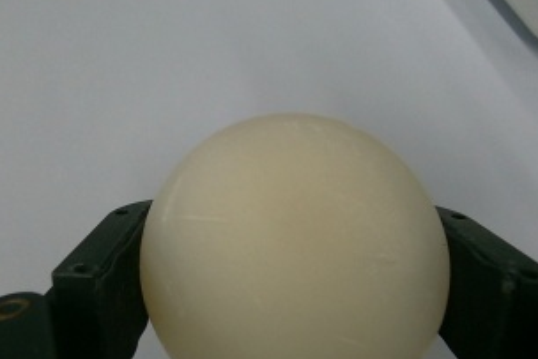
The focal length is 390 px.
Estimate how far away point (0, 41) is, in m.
0.161
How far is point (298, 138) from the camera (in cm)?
7.5
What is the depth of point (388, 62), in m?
0.152
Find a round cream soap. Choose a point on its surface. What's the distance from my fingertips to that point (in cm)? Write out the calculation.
Where the fingertips would meet: at (275, 225), depth ~ 11.2 cm
Round cream soap: at (296, 255), depth ~ 6.8 cm
Ahead = object depth - fingertip depth = 6.8 - 11.2 = -4.4 cm
Right of the fingertips ~ 0.0 cm
Down from the fingertips ~ 0.2 cm
Straight-line distance = sqrt(ahead**2 + right**2 + down**2) = sqrt((-4.4)**2 + 0.0**2 + 0.2**2) = 4.4 cm
